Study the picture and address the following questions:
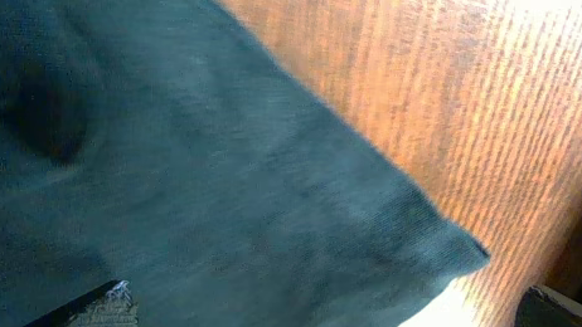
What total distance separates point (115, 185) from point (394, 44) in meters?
0.082

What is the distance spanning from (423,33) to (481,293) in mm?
95

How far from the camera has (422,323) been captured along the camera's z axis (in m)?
0.144

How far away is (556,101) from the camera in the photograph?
0.107 meters

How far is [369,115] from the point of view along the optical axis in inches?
4.21

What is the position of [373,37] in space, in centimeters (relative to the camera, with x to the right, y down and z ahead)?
(2.0, -3.1, 9.8)

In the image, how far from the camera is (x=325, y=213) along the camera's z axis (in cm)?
11.9

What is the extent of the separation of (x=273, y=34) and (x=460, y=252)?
86 mm

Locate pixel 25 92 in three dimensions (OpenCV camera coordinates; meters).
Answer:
(-0.062, -0.017, 0.100)

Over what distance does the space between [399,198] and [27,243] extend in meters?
0.105

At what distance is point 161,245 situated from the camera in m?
0.122

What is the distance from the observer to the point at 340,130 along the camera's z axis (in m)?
0.108

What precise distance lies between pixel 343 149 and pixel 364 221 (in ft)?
0.081

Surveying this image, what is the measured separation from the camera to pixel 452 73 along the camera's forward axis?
103mm

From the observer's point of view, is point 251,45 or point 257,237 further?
point 257,237

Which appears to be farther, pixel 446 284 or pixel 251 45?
pixel 446 284

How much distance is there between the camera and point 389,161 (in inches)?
4.42

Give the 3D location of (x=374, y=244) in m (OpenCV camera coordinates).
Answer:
(0.026, 0.025, 0.124)

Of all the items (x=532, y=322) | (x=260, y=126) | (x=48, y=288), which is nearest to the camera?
(x=532, y=322)

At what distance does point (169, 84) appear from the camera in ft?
0.330

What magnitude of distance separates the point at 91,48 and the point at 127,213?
0.148 feet

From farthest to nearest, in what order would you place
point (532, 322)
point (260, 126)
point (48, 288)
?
1. point (48, 288)
2. point (260, 126)
3. point (532, 322)

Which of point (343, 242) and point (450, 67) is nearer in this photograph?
point (450, 67)
